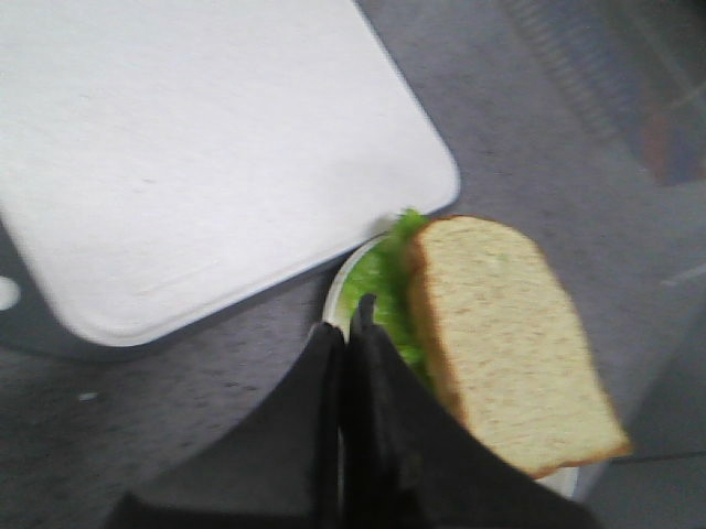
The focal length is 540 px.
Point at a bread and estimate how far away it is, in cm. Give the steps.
Position in the image: (496, 320)
Edges: (451, 217), (554, 470)
Apparent size = √((554 − 451)² + (470 − 217)²) = 273 px
Actual size ≈ 14.3 cm
Distance = focal length × actual size ÷ apparent size = 540 × 14.3 ÷ 273 = 28.3 cm
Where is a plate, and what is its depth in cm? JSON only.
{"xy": [563, 482], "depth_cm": 34.5}
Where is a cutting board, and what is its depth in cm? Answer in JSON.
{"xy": [202, 149], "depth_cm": 30.4}
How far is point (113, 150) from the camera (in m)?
0.274
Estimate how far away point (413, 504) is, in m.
0.060
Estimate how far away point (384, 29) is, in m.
0.469
